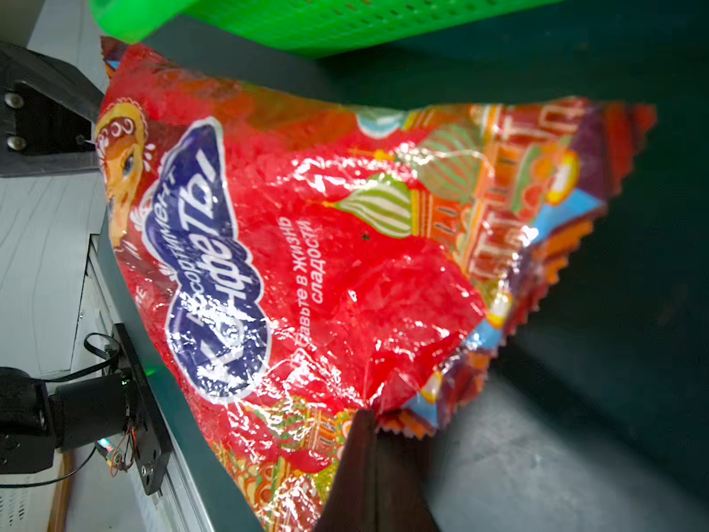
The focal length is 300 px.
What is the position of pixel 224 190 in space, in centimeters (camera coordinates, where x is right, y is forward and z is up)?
(-4.3, 9.9, 2.3)

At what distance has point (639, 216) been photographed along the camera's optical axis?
0.10 metres

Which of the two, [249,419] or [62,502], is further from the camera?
[62,502]

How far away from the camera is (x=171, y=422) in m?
0.30

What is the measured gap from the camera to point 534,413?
113 mm

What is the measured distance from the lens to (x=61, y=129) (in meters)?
0.18

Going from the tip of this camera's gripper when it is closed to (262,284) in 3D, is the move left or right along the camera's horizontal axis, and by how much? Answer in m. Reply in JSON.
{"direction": "left", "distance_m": 0.040}

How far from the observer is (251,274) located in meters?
0.11

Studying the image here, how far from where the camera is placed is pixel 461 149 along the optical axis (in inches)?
2.57

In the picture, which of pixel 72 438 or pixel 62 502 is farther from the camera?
pixel 62 502

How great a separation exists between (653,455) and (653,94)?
108 mm

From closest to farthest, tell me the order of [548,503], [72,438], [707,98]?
[707,98]
[548,503]
[72,438]

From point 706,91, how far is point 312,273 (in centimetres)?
13.1

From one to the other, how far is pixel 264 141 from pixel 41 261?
0.61 meters

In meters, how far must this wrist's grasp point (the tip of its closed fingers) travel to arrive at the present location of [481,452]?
0.06

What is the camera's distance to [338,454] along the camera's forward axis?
0.10m

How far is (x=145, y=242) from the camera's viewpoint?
0.13m

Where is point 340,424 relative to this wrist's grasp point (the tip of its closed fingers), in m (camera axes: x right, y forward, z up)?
(-0.012, 0.006, 0.000)

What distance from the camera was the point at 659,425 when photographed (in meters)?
0.09

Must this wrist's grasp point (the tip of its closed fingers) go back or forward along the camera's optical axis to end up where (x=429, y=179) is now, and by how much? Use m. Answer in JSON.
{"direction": "back", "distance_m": 0.025}

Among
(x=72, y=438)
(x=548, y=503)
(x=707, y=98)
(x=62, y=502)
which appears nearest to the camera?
(x=707, y=98)

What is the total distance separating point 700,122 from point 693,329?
5.9 centimetres

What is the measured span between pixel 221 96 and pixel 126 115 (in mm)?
55

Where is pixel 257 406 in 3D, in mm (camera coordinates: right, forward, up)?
(-37, 116, -50)

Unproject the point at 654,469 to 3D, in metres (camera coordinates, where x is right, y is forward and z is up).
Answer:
(0.095, 0.092, -0.060)

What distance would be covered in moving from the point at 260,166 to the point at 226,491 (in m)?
0.25
